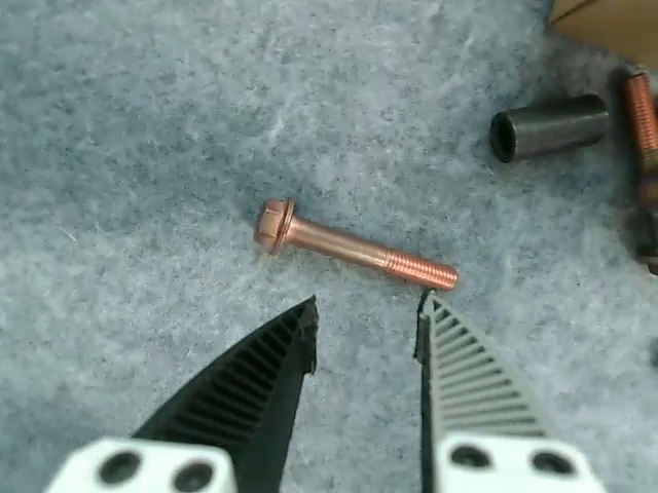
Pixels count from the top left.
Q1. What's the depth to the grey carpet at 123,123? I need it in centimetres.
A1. 15.8 cm

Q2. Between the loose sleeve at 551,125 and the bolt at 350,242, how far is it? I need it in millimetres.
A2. 79 mm

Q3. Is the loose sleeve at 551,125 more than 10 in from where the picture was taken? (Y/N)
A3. N

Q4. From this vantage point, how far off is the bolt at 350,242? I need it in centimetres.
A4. 16.3 cm

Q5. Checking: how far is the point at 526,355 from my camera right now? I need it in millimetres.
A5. 183 mm

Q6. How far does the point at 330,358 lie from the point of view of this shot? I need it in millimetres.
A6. 174 mm

